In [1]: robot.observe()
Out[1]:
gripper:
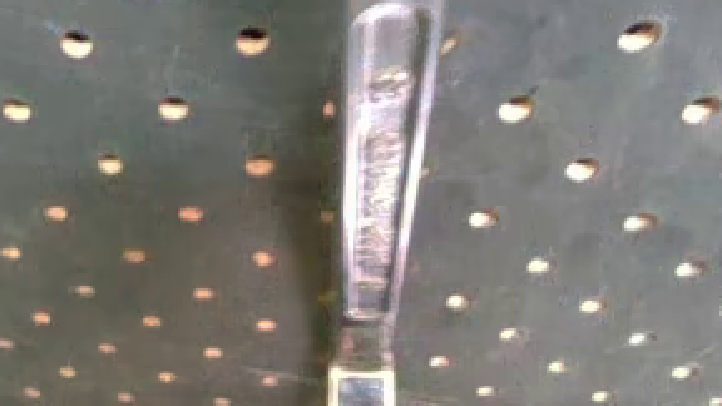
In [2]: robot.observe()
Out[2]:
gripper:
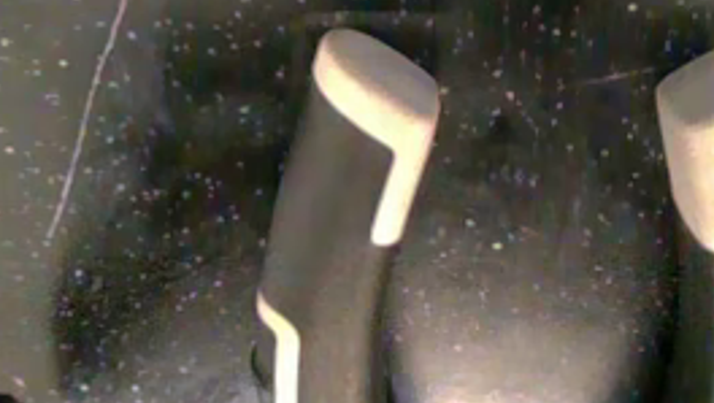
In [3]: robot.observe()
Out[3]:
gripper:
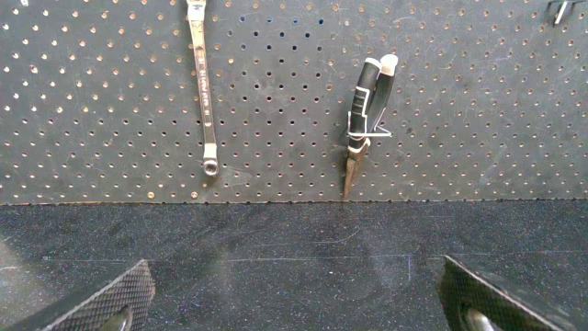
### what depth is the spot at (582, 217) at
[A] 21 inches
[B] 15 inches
B

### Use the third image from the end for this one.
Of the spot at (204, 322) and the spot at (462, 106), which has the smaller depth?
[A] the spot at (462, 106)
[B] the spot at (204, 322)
A

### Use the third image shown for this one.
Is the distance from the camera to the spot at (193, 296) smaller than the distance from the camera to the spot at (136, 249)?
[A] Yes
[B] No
A

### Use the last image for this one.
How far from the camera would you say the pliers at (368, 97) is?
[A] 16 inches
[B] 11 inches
B

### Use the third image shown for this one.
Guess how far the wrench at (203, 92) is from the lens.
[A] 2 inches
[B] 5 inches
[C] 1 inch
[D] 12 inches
D

